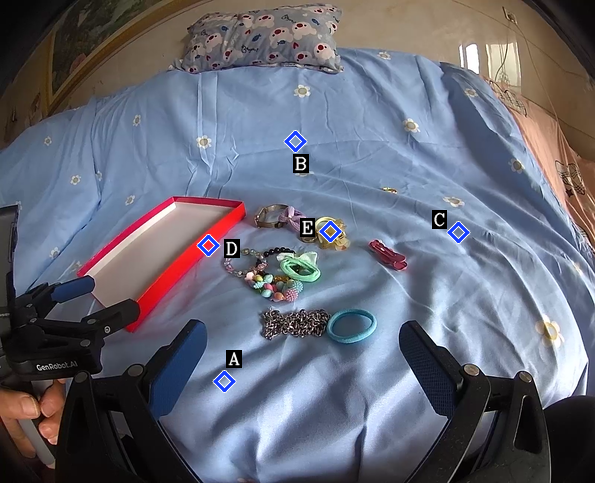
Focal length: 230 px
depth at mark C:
0.280 m
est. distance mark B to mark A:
0.584 m
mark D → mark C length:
0.374 m
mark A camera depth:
0.156 m
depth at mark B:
0.570 m
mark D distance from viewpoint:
0.325 m
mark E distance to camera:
0.292 m
